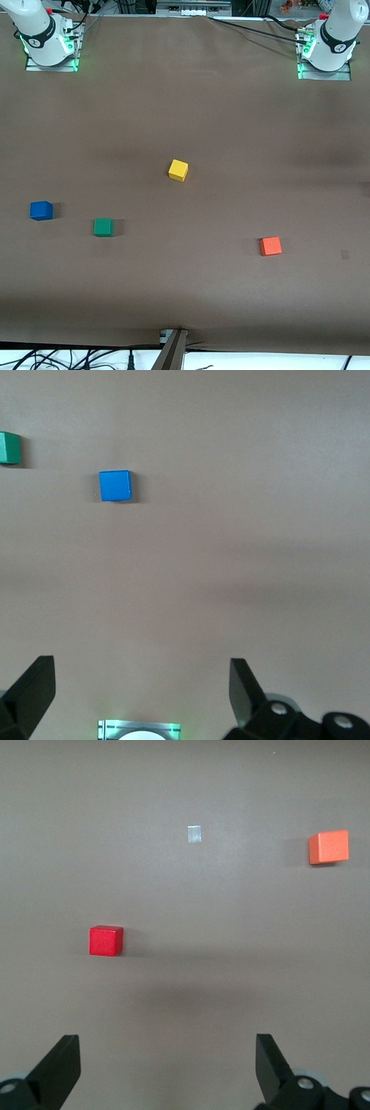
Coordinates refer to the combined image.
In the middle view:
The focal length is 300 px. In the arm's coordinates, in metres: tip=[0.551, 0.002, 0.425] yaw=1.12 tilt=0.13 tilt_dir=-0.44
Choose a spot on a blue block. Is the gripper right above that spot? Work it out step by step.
Blue block: at (116, 485)
Where the gripper would land: (157, 533)
Error right in the picture ≈ -0.068 m
Error up in the picture ≈ 0.093 m
Picture right, in the arm's axes = (cos(yaw), sin(yaw)) = (cos(1.12), sin(1.12)) = (0.436, 0.900)
Picture up, in the arm's axes = (-sin(yaw), cos(yaw)) = (-0.900, 0.436)
Move = error right · picture right + error up · picture up = -0.068 · (0.436, 0.900) + 0.093 · (-0.900, 0.436) = (-0.113, -0.021) m
New position = tip + move = (0.551, 0.002) + (-0.113, -0.021) = (0.438, -0.019) m
Distance to move = √((-0.113)² + (-0.021)²) = 0.115 m
Lined up (within 0.02 m)? 0.115 ≥ 0.02, so no
